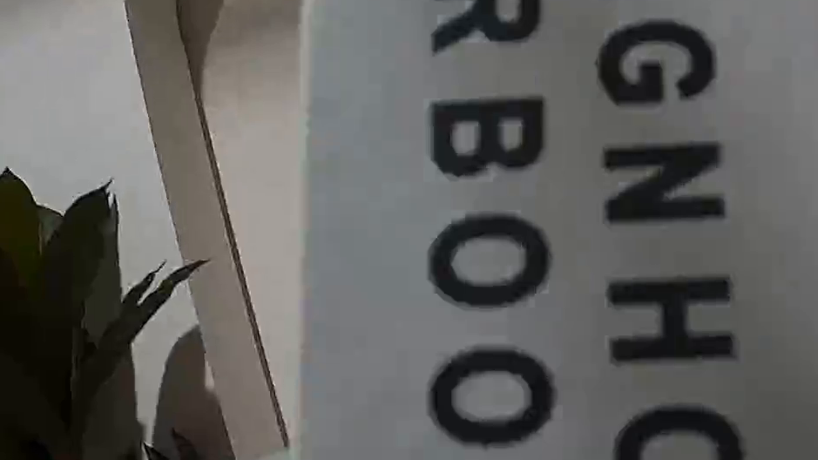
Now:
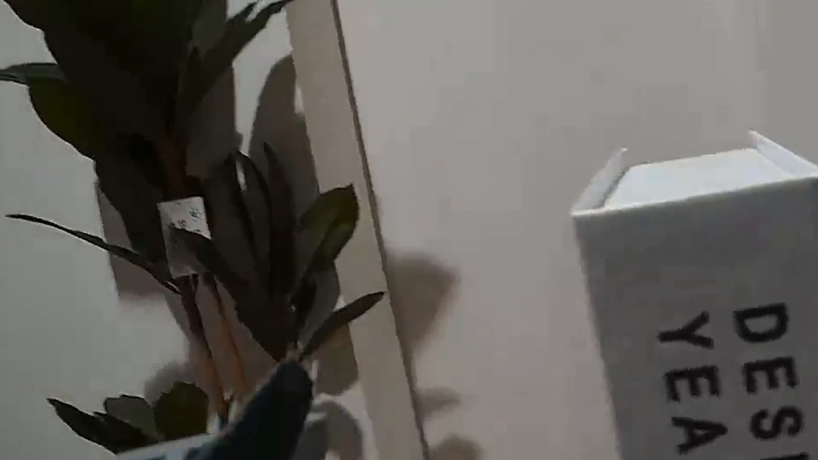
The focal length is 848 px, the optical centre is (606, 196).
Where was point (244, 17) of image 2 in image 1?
[143, 291]
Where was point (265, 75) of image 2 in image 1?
[167, 353]
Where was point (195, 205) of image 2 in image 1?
out of view
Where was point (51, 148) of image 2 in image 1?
out of view
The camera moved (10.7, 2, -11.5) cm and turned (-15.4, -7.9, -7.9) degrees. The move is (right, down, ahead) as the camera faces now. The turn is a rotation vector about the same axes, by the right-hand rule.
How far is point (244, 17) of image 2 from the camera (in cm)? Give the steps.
Same point in image 1: (143, 291)
Lens distortion: too large to triangulate
Depth ~ 134.8 cm
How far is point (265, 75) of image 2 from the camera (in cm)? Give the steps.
Same point in image 1: (167, 353)
Lens distortion: too large to triangulate
Depth ~ 149.6 cm
